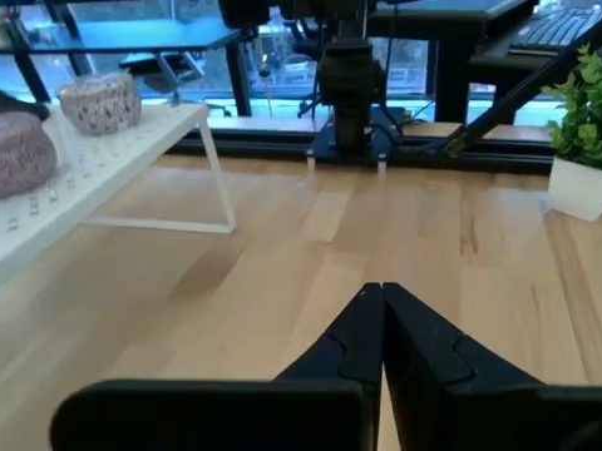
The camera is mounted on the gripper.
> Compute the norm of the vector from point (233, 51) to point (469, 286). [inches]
Somewhere around 79.6 inches.
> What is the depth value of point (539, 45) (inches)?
The depth is 30.1 inches.
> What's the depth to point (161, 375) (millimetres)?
Approximately 341 millimetres.
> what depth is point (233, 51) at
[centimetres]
209.8 centimetres or so.
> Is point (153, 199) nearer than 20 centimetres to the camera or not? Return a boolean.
false
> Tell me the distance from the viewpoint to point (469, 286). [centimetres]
Close to 37.8 centimetres.
